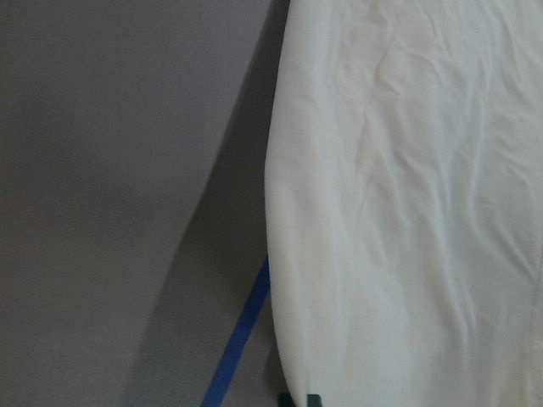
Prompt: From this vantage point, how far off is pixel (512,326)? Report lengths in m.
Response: 0.292 m from the camera.

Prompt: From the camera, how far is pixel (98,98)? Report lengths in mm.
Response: Looks like 179 mm.

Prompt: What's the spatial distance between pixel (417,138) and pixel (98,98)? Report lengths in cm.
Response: Around 18.7 cm, point to point.

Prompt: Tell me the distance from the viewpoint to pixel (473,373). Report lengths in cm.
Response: About 27.3 cm from the camera.

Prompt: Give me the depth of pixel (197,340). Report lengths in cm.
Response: 19.5 cm from the camera.

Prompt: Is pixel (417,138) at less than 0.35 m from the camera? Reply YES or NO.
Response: YES

